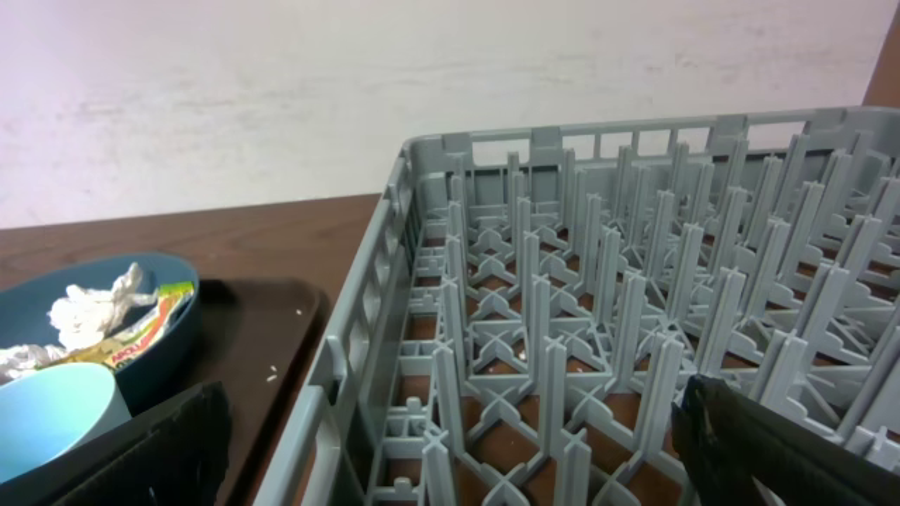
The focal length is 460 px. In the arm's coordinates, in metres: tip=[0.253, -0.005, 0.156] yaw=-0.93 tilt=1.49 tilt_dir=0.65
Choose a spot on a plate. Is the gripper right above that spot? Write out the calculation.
Plate: pixel (162, 353)
Going straight down, the gripper lands: below the image
Gap right in the image ~ -0.210 m
Gap up in the image ~ 0.172 m
Image right, in the arm's axes = (cos(yaw), sin(yaw)) = (cos(-0.93), sin(-0.93)) = (0.598, -0.802)
Image up, in the arm's axes = (-sin(yaw), cos(yaw)) = (0.802, 0.598)
Move = gap right * image right + gap up * image up = -0.210 * (0.598, -0.802) + 0.172 * (0.802, 0.598) = (0.012, 0.271) m
New position = tip + move = (0.253, -0.005) + (0.012, 0.271) = (0.265, 0.266) m
Length of the move = sqrt(0.012**2 + 0.271**2) = 0.271 m
Lined up (within 0.02 m)? 0.271 >= 0.02, so no
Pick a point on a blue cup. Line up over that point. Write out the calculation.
Blue cup: pixel (49, 409)
Going straight down, the gripper lands: below the image
Gap right in the image ~ -0.218 m
Gap up in the image ~ 0.099 m
Image right, in the arm's axes = (cos(yaw), sin(yaw)) = (cos(-0.93), sin(-0.93)) = (0.598, -0.802)
Image up, in the arm's axes = (-sin(yaw), cos(yaw)) = (0.802, 0.598)
Move = gap right * image right + gap up * image up = -0.218 * (0.598, -0.802) + 0.099 * (0.802, 0.598) = (-0.051, 0.234) m
New position = tip + move = (0.253, -0.005) + (-0.051, 0.234) = (0.202, 0.229) m
Length of the move = sqrt((-0.051)**2 + 0.234**2) = 0.239 m
Already lined up (within 0.02 m)? 0.239 >= 0.02, so no
